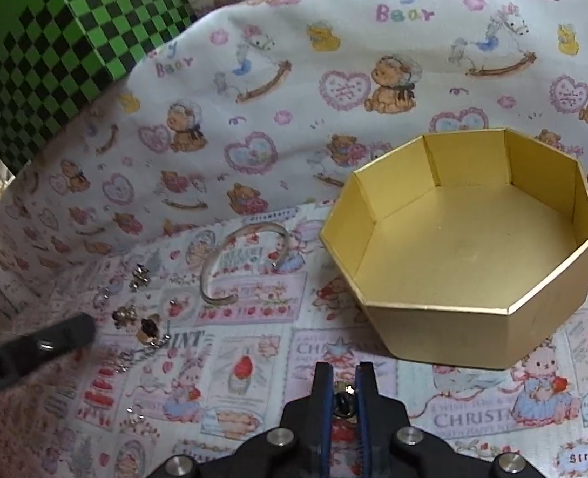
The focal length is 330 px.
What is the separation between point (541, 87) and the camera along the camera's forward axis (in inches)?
5.11

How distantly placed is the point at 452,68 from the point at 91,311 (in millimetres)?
325

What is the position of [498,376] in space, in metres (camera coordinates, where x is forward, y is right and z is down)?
(0.101, 0.078, 0.052)

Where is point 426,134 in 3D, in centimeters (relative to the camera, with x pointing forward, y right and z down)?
(17.0, 7.2, -6.1)

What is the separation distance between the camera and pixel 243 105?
7.41 inches

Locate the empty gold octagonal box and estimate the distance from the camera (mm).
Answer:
[465, 246], 148 mm

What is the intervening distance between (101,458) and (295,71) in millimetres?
257

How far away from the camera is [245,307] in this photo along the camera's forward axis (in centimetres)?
18.6

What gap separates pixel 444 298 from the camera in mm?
134

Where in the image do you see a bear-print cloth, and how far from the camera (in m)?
[399, 56], 0.147 m

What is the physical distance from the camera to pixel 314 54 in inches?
6.21

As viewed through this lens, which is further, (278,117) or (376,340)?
(278,117)

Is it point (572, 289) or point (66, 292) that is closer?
point (572, 289)

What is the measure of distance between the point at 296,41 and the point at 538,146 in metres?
0.132

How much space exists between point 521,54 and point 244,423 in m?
0.230

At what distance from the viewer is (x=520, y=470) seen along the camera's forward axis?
4.6cm

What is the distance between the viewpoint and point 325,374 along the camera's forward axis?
103 mm

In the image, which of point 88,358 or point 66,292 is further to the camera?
point 66,292

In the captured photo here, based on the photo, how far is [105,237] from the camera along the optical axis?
0.302m
